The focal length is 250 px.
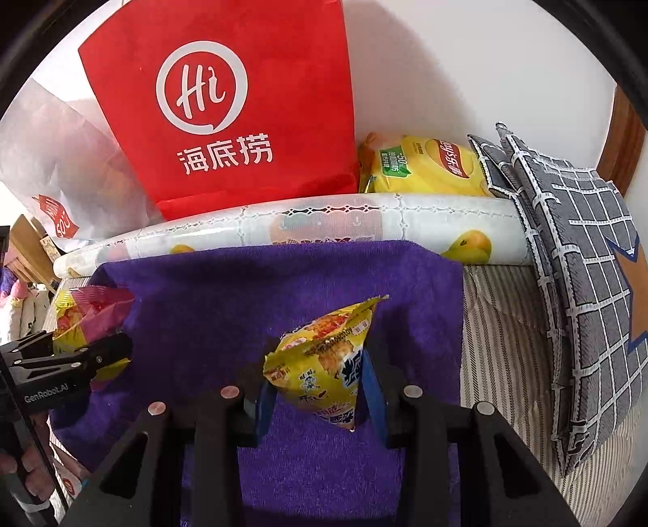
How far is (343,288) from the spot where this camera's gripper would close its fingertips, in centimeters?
6.5

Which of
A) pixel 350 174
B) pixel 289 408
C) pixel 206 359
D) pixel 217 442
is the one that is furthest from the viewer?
pixel 350 174

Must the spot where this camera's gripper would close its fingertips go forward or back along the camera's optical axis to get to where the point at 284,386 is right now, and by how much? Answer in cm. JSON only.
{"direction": "back", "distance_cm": 4.1}

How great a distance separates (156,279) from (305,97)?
209 mm

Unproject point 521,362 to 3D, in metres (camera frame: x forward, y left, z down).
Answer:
(0.143, -0.160, 0.064)

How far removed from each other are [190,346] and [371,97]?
31.6 cm

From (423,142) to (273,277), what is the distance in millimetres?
222

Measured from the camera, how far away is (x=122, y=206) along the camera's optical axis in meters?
0.23

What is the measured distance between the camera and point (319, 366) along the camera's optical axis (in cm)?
9.1

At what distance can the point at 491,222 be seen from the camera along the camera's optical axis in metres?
0.17

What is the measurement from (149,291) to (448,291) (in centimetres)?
27.0

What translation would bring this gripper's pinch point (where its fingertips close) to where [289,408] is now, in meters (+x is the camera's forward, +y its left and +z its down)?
(0.016, 0.021, 0.045)

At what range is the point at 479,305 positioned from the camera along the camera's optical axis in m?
0.18

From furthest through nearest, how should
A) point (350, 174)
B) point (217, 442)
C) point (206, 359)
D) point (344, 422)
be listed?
point (350, 174)
point (206, 359)
point (344, 422)
point (217, 442)

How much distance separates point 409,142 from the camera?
0.759 ft

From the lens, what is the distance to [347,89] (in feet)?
0.42

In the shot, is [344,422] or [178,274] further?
[178,274]

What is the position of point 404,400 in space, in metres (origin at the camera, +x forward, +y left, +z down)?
(0.069, -0.027, 0.037)

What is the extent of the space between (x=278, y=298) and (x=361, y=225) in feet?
0.27

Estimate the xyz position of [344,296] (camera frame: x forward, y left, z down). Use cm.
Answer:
(18.2, -1.8, 1.1)

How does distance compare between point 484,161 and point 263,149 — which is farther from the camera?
point 484,161

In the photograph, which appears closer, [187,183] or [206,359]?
[206,359]

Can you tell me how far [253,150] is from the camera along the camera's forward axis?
0.579 ft

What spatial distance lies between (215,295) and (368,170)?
0.592 ft

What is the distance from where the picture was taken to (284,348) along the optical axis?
0.298 ft

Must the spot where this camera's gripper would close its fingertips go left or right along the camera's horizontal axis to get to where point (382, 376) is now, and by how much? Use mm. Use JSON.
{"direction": "right", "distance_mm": 21}

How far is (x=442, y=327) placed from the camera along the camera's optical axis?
14.1cm
